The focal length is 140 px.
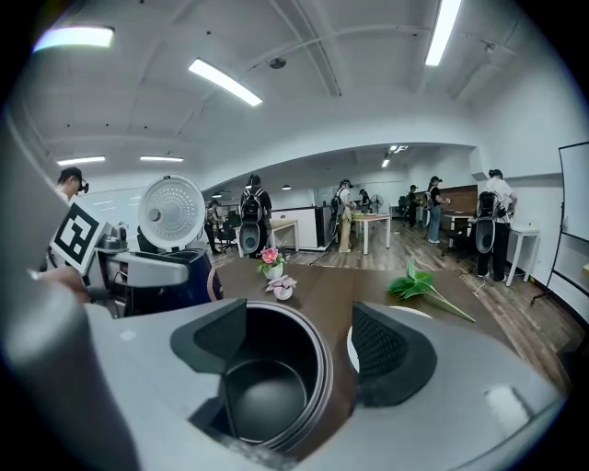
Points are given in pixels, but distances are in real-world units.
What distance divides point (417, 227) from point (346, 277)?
5.45m

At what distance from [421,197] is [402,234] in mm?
1796

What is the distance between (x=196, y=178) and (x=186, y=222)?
5.41 m

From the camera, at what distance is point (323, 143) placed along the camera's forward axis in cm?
246.9

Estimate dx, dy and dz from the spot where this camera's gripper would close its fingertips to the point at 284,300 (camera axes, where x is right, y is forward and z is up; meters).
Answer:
(-0.034, 0.332, -0.173)

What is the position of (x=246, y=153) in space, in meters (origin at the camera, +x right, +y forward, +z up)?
(-1.367, 3.306, 2.148)

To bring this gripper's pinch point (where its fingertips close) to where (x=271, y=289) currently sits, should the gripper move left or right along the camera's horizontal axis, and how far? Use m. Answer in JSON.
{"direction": "left", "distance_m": 0.077}

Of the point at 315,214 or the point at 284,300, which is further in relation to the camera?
the point at 315,214

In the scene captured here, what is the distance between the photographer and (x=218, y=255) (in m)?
3.32

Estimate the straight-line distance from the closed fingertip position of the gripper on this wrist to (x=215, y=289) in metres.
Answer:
0.32

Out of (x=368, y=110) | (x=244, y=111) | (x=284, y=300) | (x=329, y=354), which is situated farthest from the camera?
(x=244, y=111)

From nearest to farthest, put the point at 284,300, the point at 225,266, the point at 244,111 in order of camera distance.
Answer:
the point at 284,300
the point at 225,266
the point at 244,111

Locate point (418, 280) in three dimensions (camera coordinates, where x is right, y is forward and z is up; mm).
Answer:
(357, 321, -139)

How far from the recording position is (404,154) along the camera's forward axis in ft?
12.85

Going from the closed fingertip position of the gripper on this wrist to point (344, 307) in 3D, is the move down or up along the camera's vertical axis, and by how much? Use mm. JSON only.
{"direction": "down", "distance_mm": 170}

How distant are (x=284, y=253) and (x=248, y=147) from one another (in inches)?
114.80

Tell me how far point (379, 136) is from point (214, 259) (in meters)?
4.31

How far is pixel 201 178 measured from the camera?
4.35 meters

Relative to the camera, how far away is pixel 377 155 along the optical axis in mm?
4297

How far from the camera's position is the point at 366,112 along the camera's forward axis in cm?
195.7

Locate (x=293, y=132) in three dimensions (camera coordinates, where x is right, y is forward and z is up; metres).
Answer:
(-0.089, 2.660, 2.199)

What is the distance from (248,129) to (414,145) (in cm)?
380.6

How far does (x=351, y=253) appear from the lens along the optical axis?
106.56 inches

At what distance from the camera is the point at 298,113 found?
247.5 cm

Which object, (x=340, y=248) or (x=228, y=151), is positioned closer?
(x=340, y=248)

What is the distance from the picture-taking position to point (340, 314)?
35.0 cm

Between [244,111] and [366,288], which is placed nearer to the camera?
[366,288]
